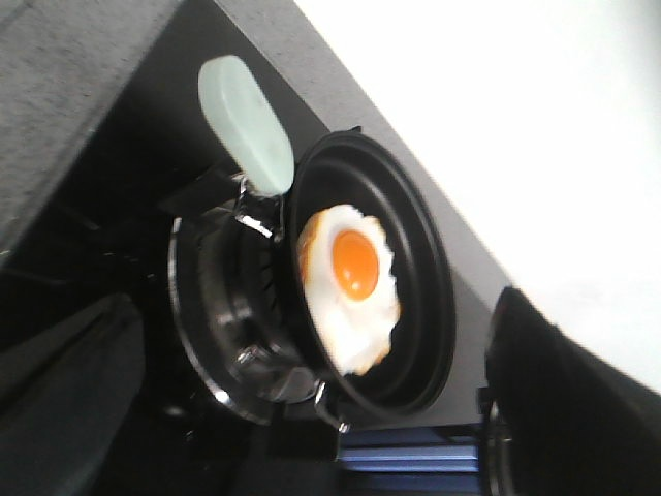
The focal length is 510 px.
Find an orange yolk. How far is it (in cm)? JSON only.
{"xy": [356, 264], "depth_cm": 29.0}
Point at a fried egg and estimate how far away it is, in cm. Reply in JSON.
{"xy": [350, 284], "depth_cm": 28.5}
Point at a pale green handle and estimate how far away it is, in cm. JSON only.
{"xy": [246, 124], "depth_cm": 19.1}
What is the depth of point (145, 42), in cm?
31.8
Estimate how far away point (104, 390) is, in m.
0.086
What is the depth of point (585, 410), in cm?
7.5
